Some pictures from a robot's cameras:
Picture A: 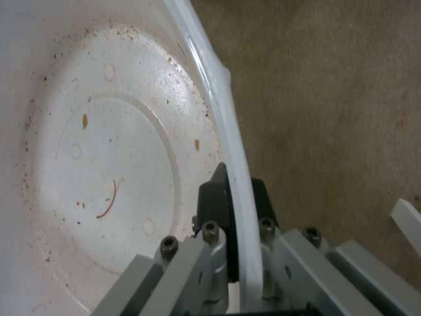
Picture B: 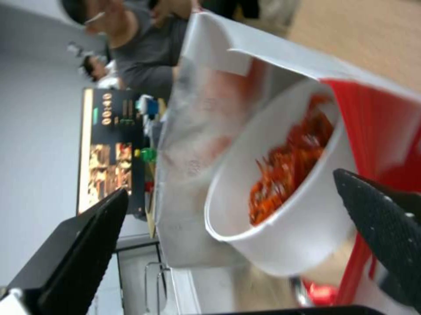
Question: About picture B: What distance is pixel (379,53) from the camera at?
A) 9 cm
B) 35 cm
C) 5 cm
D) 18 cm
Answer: B

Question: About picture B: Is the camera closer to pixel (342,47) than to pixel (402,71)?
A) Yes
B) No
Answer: B

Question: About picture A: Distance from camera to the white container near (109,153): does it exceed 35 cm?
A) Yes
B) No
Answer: B

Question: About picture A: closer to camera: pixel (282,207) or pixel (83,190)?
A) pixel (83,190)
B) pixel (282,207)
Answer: A

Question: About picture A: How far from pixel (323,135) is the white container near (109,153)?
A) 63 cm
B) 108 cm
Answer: A

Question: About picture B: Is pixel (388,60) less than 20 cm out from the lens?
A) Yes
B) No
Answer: B

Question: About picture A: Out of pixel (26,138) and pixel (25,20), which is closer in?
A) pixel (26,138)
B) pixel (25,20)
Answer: B

